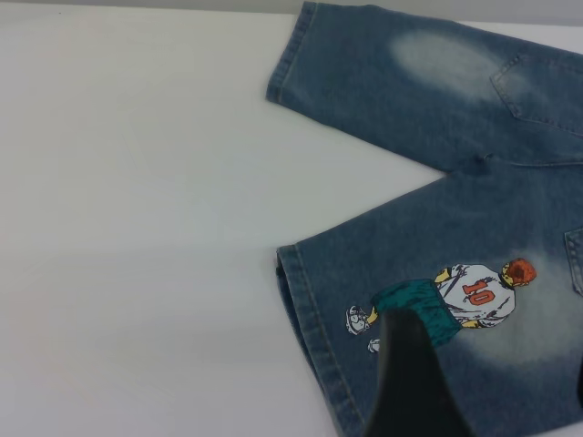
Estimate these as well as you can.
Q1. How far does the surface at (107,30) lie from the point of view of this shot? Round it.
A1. 0.65 metres.

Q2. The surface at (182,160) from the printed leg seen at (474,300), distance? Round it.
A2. 0.30 metres.

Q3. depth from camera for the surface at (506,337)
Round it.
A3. 0.46 metres.

